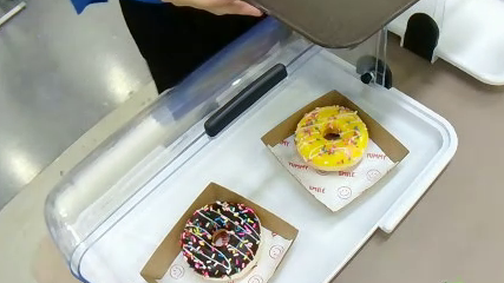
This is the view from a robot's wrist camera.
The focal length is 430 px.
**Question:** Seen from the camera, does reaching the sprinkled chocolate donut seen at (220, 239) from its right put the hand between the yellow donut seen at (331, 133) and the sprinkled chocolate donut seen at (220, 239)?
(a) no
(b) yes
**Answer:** b

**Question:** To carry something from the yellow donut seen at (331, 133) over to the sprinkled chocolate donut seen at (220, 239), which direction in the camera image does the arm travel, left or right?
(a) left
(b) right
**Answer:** a

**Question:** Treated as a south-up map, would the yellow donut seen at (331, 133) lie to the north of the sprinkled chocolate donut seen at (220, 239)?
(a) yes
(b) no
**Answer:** b

